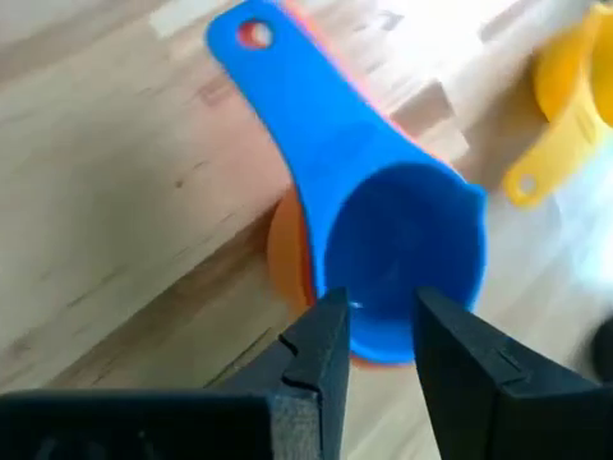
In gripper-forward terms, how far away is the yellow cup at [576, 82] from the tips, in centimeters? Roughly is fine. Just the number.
14
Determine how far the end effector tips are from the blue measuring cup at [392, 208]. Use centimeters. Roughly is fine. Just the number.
7
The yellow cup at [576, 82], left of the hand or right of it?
right
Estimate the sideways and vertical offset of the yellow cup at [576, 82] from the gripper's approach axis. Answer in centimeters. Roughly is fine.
11 to the right; 5 up
